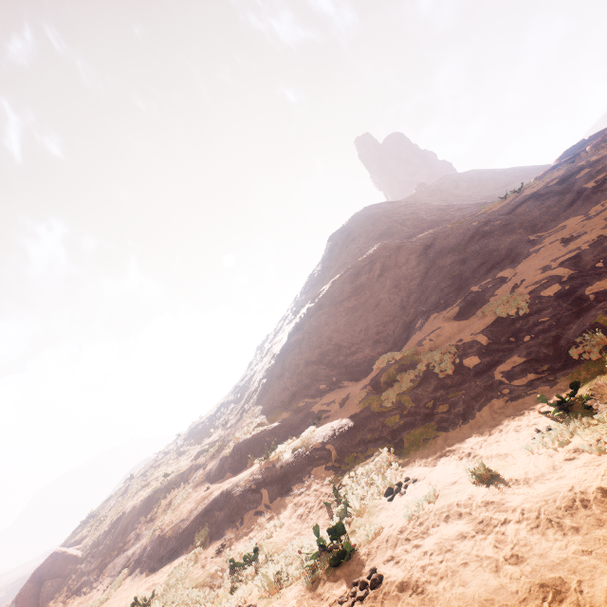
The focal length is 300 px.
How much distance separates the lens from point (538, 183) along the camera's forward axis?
16125mm

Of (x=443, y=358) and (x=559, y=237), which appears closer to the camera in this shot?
(x=443, y=358)

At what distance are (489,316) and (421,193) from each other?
5387cm

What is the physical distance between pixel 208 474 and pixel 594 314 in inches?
727

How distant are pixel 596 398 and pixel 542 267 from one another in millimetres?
6509

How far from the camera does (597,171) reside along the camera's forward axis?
12797 millimetres

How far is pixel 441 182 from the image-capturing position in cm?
6356

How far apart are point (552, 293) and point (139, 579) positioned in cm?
1871

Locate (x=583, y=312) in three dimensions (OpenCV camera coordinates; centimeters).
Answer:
(704, 23, 762)

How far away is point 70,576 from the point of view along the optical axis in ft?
66.1

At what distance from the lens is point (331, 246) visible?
3909 centimetres

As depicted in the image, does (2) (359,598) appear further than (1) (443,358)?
No

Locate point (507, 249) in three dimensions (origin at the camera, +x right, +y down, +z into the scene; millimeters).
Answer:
(8891, -2331, 13203)

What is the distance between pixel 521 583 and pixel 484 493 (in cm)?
205

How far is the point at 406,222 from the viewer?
106 ft

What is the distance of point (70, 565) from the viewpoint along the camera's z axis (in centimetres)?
2119

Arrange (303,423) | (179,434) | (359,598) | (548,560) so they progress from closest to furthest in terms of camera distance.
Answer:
(548,560), (359,598), (303,423), (179,434)

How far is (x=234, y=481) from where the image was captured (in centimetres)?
1266

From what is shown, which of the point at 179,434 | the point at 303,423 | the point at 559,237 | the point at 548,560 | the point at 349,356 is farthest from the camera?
the point at 179,434

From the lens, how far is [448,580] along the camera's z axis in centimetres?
373

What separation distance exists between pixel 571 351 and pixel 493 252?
8.02 meters

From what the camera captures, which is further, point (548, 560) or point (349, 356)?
point (349, 356)

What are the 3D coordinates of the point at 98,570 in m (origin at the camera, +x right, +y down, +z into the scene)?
(-12.03, 15.64, 17.78)
